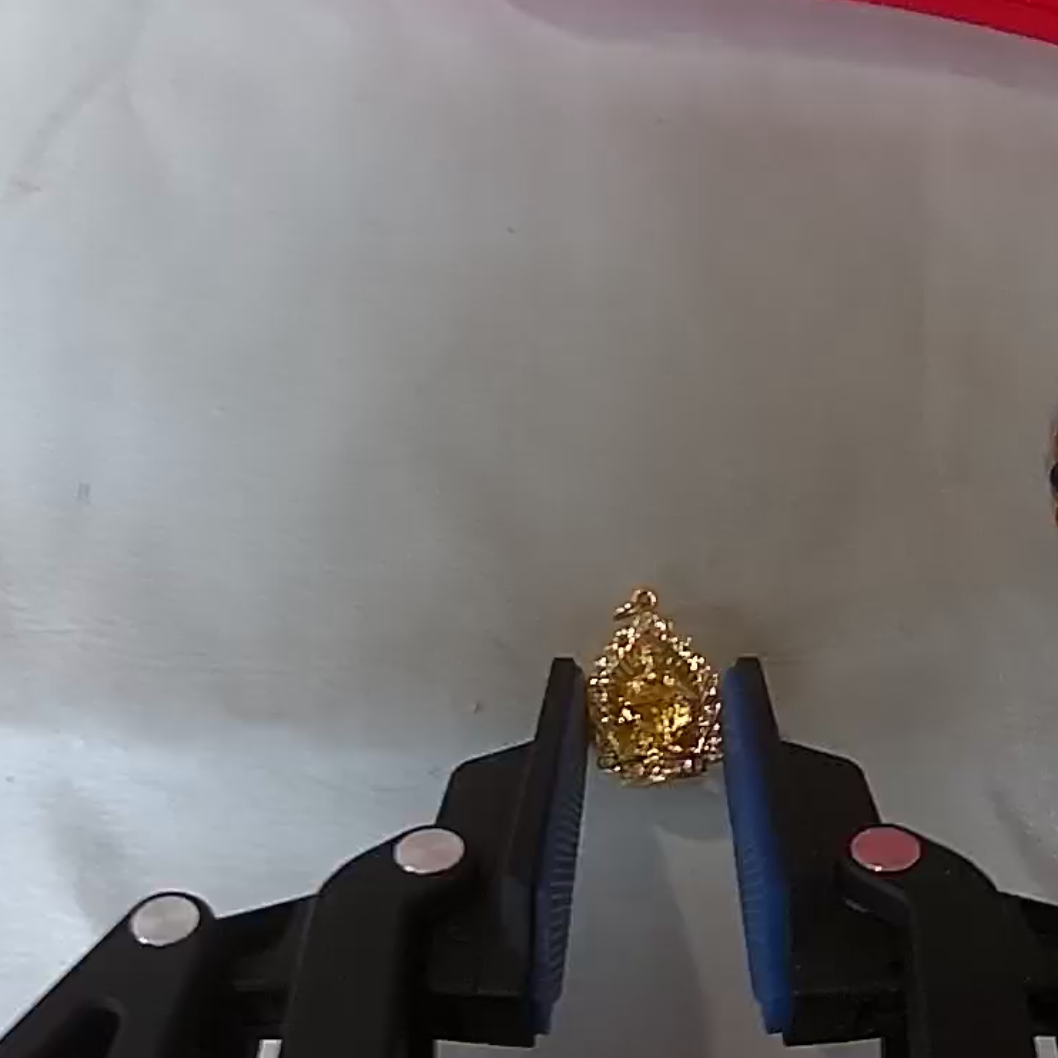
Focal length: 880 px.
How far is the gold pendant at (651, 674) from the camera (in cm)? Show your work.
Actual span ≈ 2.9 cm
Edges: (647, 589), (657, 781)
Apparent span = sqrt((657 - 647)^2 + (781 - 589)^2) = 192 px
Distance = focal length * actual span / apparent span = 880 * 2.9 / 192 = 13.3 cm
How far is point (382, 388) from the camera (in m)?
0.147
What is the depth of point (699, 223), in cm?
17.7
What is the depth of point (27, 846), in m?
0.102
